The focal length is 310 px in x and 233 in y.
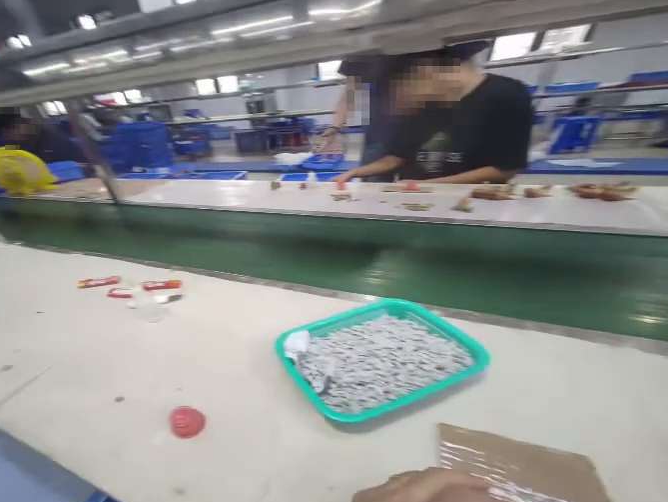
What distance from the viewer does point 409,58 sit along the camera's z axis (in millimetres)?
1174

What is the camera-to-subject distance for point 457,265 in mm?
1255

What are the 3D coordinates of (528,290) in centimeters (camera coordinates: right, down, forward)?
(77.3, 22.4, 151.0)

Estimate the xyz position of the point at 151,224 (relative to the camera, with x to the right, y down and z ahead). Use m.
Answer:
(-0.703, -0.144, 1.098)

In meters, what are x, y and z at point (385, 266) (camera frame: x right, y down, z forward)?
(0.135, 0.058, 0.948)

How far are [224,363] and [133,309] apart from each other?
23.5 centimetres

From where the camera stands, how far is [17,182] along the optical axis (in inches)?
49.97

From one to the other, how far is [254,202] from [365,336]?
1020mm

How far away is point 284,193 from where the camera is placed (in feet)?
4.069

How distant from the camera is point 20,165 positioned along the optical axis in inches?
49.49

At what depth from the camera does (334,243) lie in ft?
3.387

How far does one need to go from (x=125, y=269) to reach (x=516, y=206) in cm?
102.8

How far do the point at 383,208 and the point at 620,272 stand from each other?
51.13 inches

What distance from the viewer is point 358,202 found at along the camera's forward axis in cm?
106.7

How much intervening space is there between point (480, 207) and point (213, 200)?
37.05 inches

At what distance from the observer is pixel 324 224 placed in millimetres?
1203

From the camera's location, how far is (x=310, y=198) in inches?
46.62

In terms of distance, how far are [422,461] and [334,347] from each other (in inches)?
6.44
